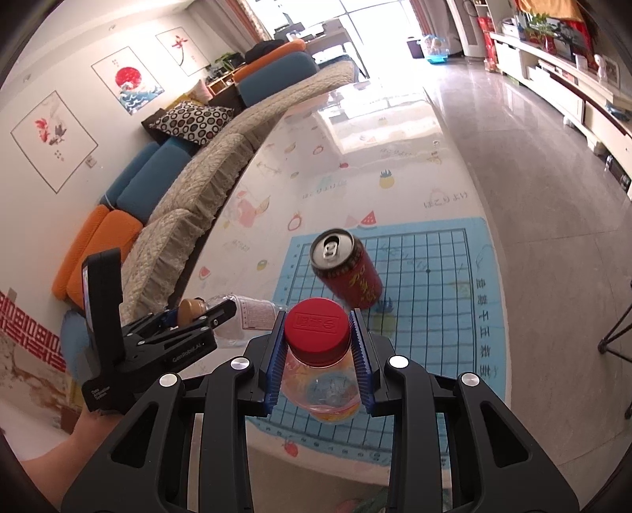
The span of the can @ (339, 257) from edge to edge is 59 millimeters.
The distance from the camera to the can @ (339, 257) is 256 millimeters.
